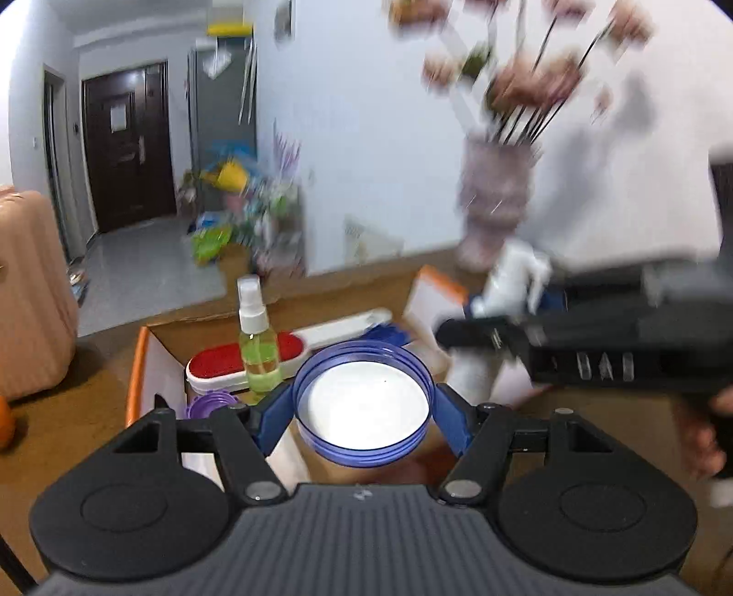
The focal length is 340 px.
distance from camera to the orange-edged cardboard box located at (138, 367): 23 cm
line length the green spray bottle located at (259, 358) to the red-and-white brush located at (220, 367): 7 cm
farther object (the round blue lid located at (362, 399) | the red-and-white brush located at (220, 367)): the red-and-white brush
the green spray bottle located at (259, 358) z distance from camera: 26 cm
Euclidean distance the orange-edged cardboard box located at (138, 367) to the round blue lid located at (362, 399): 20 cm
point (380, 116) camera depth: 108 cm
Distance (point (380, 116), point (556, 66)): 86 cm
